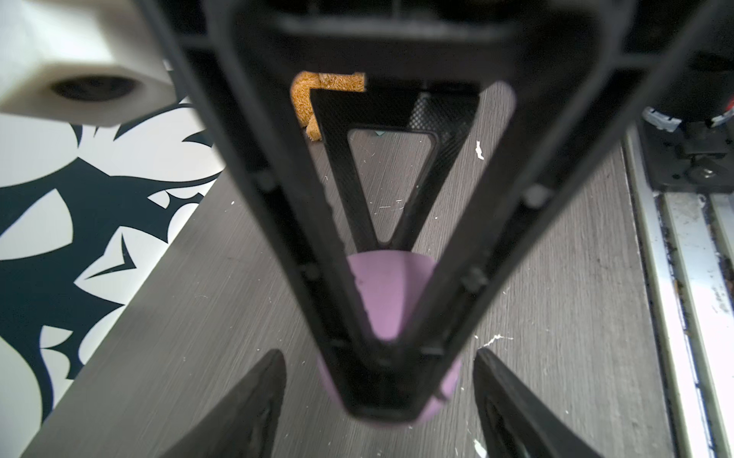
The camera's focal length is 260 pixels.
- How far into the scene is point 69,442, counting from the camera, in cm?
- The camera is 34.8 centimeters from point 69,442.
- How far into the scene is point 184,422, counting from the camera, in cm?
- Around 30.2 centimeters.
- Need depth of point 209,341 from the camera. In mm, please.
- It's 351 millimeters away.
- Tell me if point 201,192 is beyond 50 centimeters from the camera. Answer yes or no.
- yes
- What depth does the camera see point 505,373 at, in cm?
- About 7.9 centimeters.
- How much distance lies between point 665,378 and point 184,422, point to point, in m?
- Around 0.467 meters, point to point.
